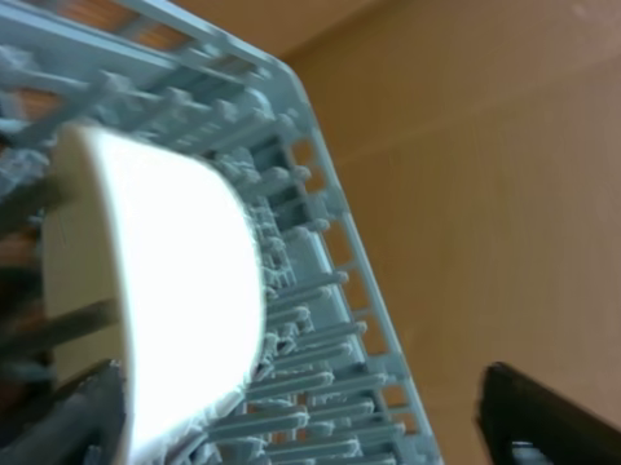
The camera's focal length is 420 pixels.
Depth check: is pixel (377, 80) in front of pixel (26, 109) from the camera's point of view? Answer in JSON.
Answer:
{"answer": false}
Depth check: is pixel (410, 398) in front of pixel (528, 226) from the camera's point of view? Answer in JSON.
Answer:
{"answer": true}
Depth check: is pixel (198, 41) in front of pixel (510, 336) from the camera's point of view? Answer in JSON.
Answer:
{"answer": true}
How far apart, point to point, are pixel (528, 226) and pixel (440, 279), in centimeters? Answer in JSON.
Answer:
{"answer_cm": 13.2}
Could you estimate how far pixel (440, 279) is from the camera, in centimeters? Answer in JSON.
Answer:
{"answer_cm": 59.0}
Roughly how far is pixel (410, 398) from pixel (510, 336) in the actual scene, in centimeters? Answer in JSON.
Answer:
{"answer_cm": 20.2}
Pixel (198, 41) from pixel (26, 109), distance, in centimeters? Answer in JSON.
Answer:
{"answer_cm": 12.2}
